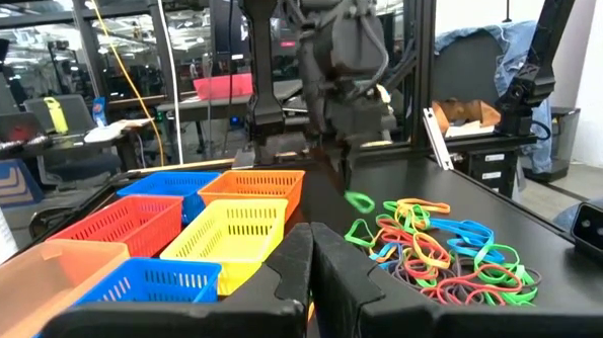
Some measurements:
The lateral move that lines the hand up with the yellow basket seen at (232, 236) is 8 centimeters left.
Aligning the TCP with the red basket seen at (140, 232) requires a shift to the left.
Along the gripper's pointing direction, the yellow basket seen at (232, 236) lies ahead of the fingertips by 32 centimeters.
The along-axis distance from the fingertips to the red basket seen at (140, 232) works out to 27 centimeters.
